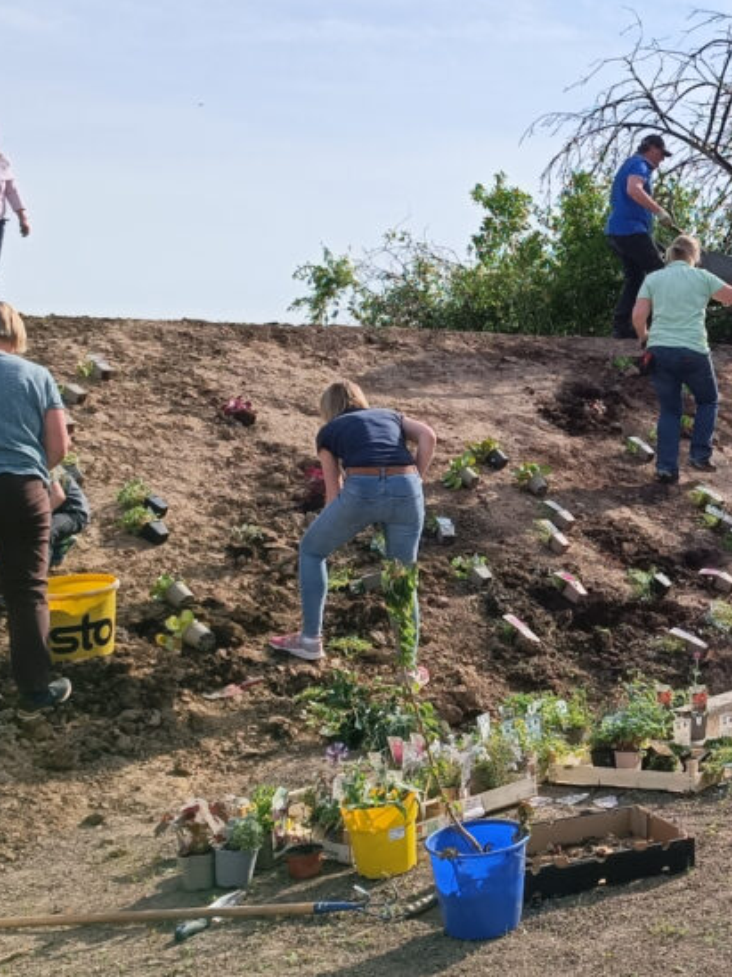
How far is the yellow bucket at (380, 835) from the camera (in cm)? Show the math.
Edge pixels: (380, 803), (380, 879)
True size across the view ≈ 27.3 cm
Size in the image = 879 − 803 = 76 px
Focal length ≈ 1360 px
Depth = focal length × true size ÷ size in the image = 1360 × 27.3 ÷ 76 = 488.5 cm
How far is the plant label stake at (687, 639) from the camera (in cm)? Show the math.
Edge pixels: (668, 629), (708, 649)
True size across the view ≈ 27.0 cm
Size in the image = √((708 − 668)² + (649 − 629)²) = 45 px
Depth = focal length × true size ÷ size in the image = 1360 × 27.0 ÷ 45 = 816.0 cm
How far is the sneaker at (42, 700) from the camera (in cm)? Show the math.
Edge pixels: (19, 715), (71, 682)
True size across the view ≈ 28.3 cm
Size in the image = √((71 − 19)² + (715 − 682)²) = 62 px
Depth = focal length × true size ÷ size in the image = 1360 × 28.3 ÷ 62 = 620.8 cm
